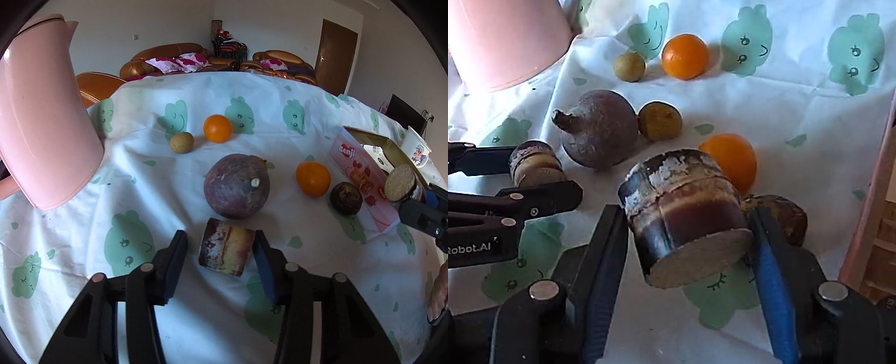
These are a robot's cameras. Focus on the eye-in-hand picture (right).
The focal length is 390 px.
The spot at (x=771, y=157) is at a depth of twenty-three centimetres.
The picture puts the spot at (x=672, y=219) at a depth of eleven centimetres.
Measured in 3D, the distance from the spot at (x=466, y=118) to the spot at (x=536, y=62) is nine centimetres.
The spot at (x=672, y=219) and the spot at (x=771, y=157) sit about fourteen centimetres from each other.
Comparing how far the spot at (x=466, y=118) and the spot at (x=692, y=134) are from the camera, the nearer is the spot at (x=692, y=134).
